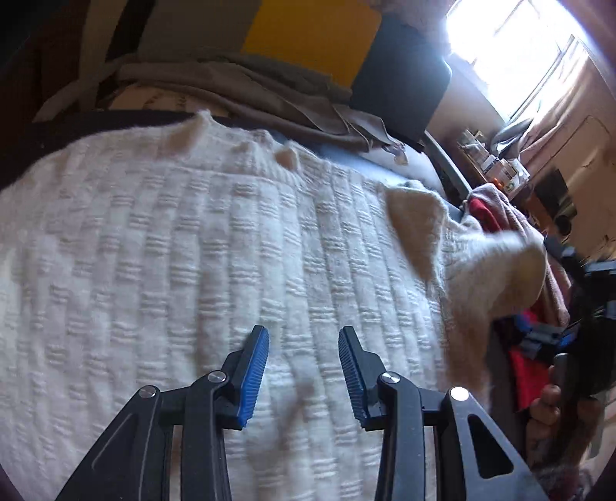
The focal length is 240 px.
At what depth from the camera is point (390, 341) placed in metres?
0.156

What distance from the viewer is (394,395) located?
0.213 feet

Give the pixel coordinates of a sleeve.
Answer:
[496, 265]

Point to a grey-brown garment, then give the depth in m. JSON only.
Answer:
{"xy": [246, 84], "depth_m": 0.440}

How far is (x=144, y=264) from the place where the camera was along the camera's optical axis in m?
0.118

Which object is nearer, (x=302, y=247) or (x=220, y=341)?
(x=220, y=341)

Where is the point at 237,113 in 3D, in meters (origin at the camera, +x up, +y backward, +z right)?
(0.349, -0.438, -0.151)

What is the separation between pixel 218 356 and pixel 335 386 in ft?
0.228

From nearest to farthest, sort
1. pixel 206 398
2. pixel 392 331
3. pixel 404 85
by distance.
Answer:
pixel 206 398
pixel 392 331
pixel 404 85

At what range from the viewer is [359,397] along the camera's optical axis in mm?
71

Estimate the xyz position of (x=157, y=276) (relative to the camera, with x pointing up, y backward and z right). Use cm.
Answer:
(-0.5, -11.9, -8.6)

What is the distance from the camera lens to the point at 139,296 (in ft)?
0.358

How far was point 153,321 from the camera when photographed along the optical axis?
0.107 metres

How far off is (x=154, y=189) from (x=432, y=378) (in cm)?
26.3

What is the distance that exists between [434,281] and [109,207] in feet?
0.932

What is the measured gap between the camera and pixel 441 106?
0.856 metres

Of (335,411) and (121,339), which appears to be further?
(335,411)

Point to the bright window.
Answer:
[519,50]

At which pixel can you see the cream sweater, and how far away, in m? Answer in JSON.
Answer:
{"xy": [216, 246], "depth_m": 0.143}

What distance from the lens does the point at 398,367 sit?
5.80 inches

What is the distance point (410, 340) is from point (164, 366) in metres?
0.168
